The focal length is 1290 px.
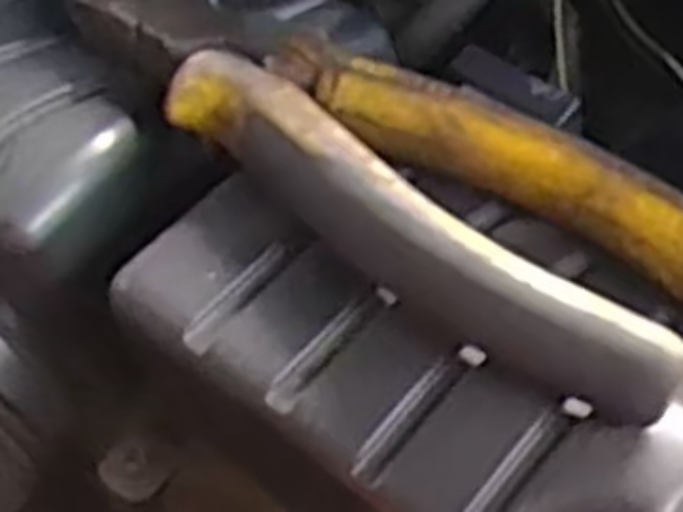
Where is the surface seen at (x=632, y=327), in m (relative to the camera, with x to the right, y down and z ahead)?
(0.046, 0.011, 0.204)

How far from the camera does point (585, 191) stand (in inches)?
9.60

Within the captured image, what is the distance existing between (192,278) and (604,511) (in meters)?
0.08

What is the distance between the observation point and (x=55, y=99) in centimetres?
26.6

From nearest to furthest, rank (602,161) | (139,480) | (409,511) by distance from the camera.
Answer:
(409,511) → (602,161) → (139,480)

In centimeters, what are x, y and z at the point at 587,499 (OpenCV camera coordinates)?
(4.0, 4.0, 20.9)

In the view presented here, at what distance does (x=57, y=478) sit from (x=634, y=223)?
13.9 cm

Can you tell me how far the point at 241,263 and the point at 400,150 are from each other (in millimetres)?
44

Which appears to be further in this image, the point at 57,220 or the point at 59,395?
the point at 59,395

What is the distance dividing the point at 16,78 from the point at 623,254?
0.419 feet

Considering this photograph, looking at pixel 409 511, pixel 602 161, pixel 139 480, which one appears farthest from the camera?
pixel 139 480

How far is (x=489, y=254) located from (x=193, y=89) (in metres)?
0.07

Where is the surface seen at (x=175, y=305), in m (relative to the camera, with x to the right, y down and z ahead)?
(-0.030, 0.009, 0.232)

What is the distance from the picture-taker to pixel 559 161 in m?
0.25

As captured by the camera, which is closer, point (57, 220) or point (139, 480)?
point (57, 220)

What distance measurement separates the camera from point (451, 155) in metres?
0.25

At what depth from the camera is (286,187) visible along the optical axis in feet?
0.78

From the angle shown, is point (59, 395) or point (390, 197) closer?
point (390, 197)

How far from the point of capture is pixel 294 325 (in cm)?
22.6

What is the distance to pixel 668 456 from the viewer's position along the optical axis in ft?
0.69

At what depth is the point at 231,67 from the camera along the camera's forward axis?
0.25m

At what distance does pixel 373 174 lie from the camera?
0.23 metres

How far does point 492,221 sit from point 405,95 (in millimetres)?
30
